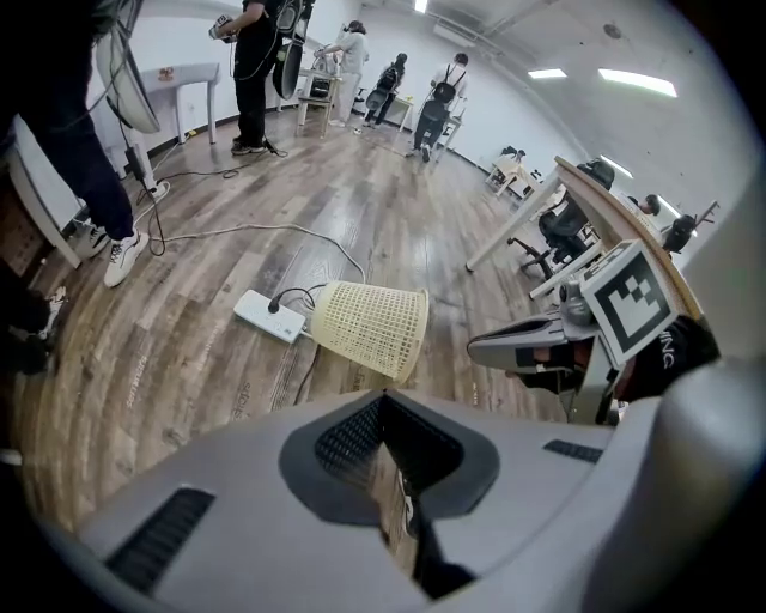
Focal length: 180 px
(1) How far back from the lens is the white power strip? Answer in millimeters.
Solution: 494 millimetres.
(2) What does the wastebasket measure across? Answer in millimeters.
Solution: 261 millimetres.
(3) What's the camera depth reading for the wastebasket? Answer in millimeters.
Solution: 403 millimetres.
